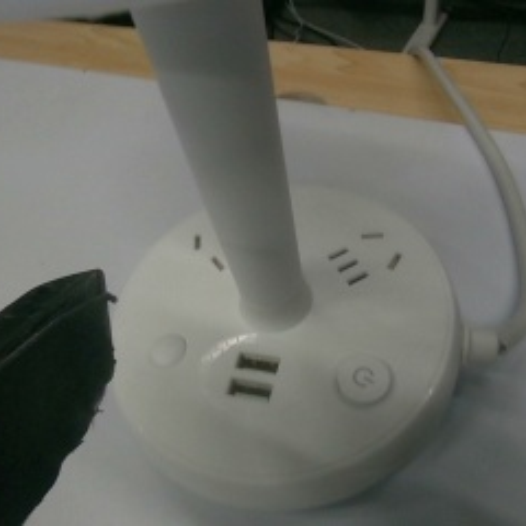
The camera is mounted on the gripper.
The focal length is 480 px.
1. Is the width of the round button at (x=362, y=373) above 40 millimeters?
no
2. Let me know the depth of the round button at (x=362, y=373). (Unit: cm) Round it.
14
